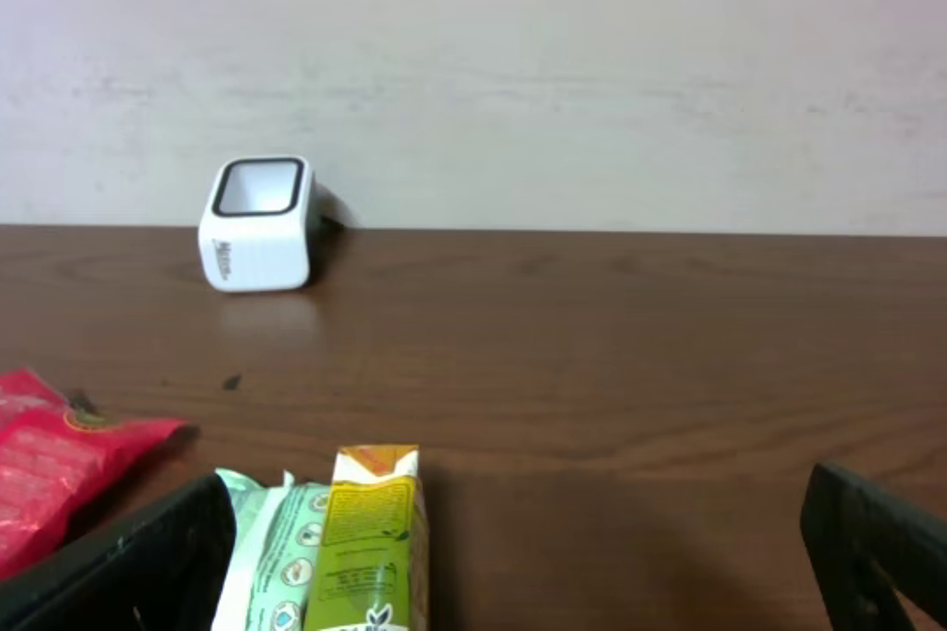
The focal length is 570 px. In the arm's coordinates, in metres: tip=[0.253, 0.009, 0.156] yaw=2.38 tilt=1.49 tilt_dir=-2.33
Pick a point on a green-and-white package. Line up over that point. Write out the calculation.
Green-and-white package: at (279, 514)
Going straight down, the gripper lands: below the picture
Gap right in the picture: about -0.105 m
Gap up in the picture: about 0.111 m
Picture right, in the arm's axes = (cos(yaw), sin(yaw)) = (cos(2.38), sin(2.38)) = (-0.724, 0.690)
Picture up, in the arm's axes = (-sin(yaw), cos(yaw)) = (-0.690, -0.724)
Move = gap right * picture right + gap up * picture up = -0.105 * (-0.724, 0.690) + 0.111 * (-0.690, -0.724) = (-0.001, -0.153) m
Goal = tip + move = (0.253, 0.009) + (-0.001, -0.153) = (0.252, -0.144) m
Length of the move = sqrt((-0.001)^2 + (-0.153)^2) = 0.153 m
Already lined up (within 0.02 m)? 0.153 >= 0.02, so no
